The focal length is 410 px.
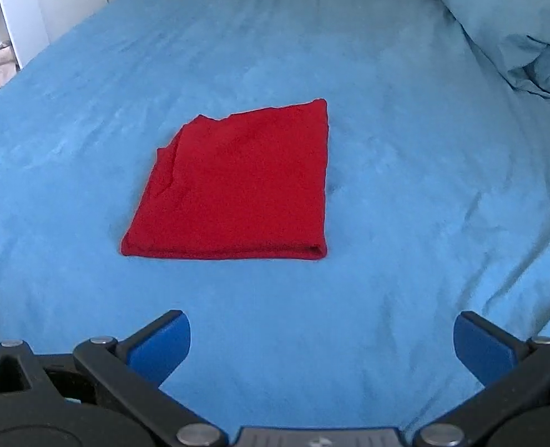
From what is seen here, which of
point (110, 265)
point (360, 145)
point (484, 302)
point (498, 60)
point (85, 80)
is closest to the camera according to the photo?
point (484, 302)

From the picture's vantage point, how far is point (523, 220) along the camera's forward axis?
43.0 cm

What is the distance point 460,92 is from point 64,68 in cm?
90.3

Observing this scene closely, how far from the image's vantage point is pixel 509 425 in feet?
0.176

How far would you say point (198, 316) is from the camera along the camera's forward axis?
1.280 ft

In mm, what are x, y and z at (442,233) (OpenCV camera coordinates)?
(184, 11, 430)

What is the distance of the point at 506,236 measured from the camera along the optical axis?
416 millimetres

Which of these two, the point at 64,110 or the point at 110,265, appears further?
the point at 64,110

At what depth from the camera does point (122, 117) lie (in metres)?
0.679

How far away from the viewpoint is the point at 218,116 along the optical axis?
641mm

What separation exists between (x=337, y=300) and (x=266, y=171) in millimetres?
181

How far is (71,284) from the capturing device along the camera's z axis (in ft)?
1.410

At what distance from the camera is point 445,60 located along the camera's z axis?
0.724m

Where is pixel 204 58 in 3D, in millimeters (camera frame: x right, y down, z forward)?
(-156, -351, 827)

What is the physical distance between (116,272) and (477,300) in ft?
1.251

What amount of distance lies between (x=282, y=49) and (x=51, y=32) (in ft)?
3.257

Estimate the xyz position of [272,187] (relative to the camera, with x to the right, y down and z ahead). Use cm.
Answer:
(-0.3, -4.1, 46.7)

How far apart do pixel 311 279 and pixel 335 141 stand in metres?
0.237

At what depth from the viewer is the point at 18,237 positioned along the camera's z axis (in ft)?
1.609

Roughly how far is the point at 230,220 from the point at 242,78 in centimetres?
40.0

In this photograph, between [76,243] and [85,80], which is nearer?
[76,243]

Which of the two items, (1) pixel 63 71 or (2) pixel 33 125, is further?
(1) pixel 63 71

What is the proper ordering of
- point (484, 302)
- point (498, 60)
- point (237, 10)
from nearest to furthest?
point (484, 302) < point (498, 60) < point (237, 10)
